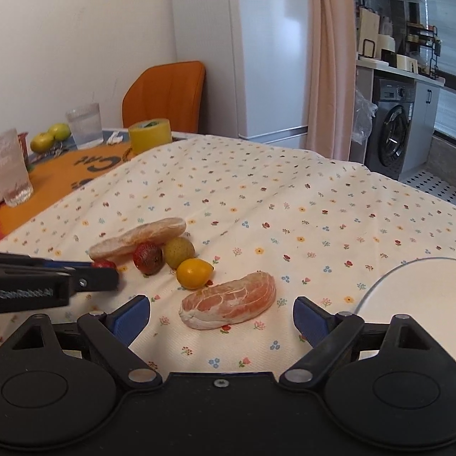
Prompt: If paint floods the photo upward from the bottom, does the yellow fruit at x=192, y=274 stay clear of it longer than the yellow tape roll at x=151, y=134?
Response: no

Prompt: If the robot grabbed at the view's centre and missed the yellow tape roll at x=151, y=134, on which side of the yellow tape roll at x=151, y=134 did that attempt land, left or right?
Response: right

